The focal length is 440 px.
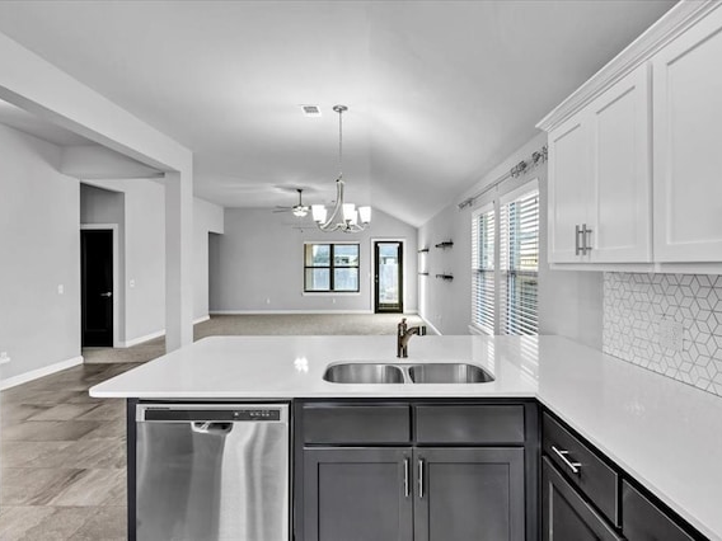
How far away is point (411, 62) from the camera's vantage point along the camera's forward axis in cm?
292

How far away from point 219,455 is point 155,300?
7436 mm

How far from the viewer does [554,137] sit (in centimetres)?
213

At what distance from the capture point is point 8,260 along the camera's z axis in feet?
16.8

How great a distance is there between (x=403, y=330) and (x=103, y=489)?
217 centimetres

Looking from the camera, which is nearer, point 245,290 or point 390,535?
point 390,535

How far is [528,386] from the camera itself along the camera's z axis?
1.75m

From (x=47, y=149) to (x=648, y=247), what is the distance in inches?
264

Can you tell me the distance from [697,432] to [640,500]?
1.14ft

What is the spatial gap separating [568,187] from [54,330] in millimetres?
6450

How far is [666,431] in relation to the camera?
122 centimetres

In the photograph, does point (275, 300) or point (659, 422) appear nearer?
point (659, 422)

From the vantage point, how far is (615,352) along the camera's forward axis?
219 centimetres

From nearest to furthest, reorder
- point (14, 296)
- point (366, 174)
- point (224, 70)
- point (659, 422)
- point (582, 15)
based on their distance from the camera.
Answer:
1. point (659, 422)
2. point (582, 15)
3. point (224, 70)
4. point (14, 296)
5. point (366, 174)

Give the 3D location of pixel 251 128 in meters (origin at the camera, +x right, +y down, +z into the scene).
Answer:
(-1.18, -1.52, 4.74)

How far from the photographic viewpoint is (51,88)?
10.6 ft

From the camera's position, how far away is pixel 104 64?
321 centimetres

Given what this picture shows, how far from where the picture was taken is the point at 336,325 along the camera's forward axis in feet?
32.0

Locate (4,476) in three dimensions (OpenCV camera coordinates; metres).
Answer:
(-2.36, 1.37, 2.97)

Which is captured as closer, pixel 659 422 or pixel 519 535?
pixel 659 422

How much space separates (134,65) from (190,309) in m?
3.03

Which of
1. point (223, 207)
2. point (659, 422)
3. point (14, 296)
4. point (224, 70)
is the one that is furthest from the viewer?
point (223, 207)

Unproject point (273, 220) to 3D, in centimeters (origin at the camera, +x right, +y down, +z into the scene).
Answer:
(-237, -137, 1203)
